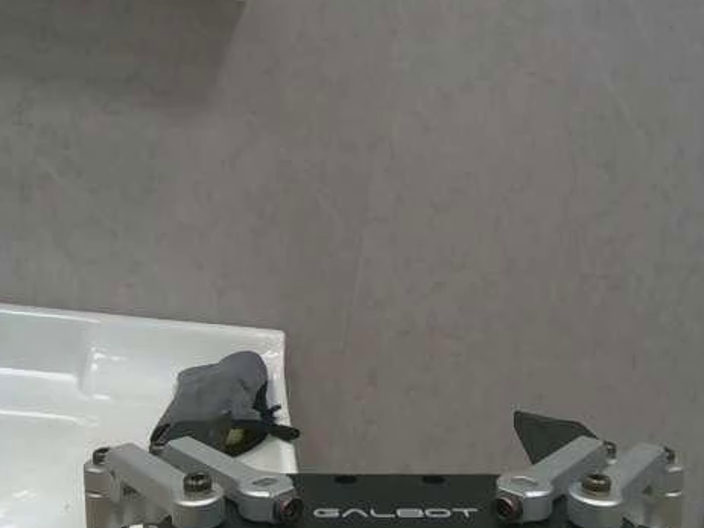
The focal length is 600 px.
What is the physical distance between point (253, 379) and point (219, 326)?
0.12 meters

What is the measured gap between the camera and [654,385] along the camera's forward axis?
0.83 m

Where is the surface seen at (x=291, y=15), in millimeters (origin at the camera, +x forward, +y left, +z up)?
(661, 67, 273)

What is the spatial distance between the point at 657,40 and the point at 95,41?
653mm

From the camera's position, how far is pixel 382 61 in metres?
0.69

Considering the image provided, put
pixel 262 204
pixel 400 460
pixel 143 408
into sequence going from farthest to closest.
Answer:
pixel 400 460 → pixel 262 204 → pixel 143 408

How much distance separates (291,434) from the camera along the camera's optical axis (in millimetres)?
501

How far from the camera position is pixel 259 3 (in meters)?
0.65

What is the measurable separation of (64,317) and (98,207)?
5.08 inches

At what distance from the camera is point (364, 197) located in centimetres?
72.1

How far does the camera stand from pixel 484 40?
2.299ft

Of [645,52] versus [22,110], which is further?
[645,52]

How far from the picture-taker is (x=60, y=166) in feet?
2.10

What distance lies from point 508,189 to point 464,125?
0.322 ft

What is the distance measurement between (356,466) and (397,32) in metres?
0.55

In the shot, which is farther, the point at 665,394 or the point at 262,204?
the point at 665,394

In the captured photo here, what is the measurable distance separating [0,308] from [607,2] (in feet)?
2.58

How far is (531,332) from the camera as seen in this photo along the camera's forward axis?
2.588ft

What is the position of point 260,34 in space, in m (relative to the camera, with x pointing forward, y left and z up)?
(0.659, 0.101, 0.252)

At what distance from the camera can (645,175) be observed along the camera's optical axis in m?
0.77

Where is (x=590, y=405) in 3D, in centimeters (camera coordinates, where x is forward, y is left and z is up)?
(82.4, -33.4, -19.9)

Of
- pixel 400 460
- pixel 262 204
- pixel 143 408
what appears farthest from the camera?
pixel 400 460
